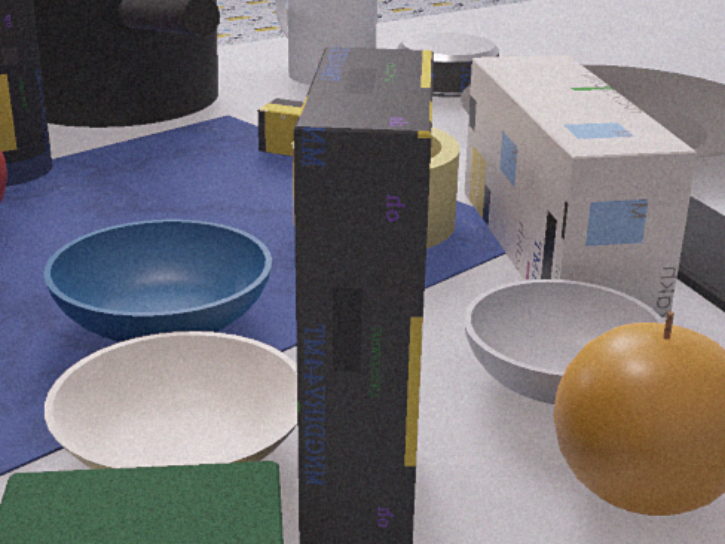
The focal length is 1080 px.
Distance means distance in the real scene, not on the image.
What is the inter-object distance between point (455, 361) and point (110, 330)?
0.157 meters

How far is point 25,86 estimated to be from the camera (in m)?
0.674

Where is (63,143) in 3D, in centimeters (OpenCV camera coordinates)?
(-21.2, -9.1, 76.8)

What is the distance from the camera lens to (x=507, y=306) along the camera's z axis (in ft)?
1.671

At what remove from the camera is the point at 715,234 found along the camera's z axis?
2.034 ft

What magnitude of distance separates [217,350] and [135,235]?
0.121 meters

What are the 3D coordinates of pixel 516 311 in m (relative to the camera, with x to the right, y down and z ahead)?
(0.073, 0.019, 0.512)

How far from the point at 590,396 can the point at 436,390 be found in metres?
0.110

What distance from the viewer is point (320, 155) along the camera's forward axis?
0.291m

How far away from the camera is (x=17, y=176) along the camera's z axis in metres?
0.688

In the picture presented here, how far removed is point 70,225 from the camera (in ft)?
2.079

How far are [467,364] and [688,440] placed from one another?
149 millimetres

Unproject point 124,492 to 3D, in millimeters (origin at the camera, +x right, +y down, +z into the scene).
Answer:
(-79, 73, 359)

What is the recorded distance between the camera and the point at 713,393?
369mm

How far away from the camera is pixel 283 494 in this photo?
410 millimetres

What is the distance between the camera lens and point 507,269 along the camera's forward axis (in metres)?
0.592
